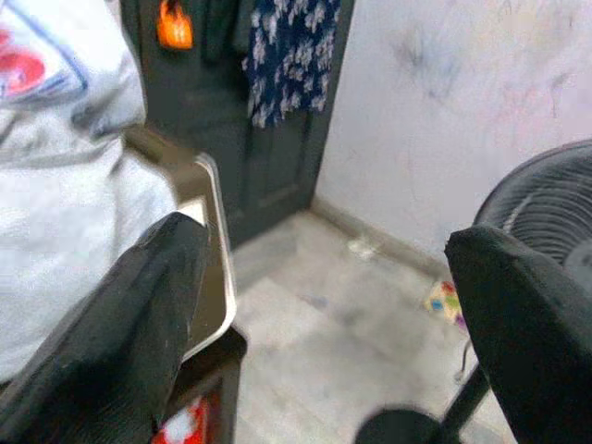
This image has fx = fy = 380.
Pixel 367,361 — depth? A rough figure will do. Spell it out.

One hundred two centimetres

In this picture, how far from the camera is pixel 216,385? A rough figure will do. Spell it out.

Fifty-eight centimetres

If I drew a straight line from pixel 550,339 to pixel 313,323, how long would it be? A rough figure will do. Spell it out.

One hundred eight centimetres

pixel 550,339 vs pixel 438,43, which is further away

Pixel 438,43

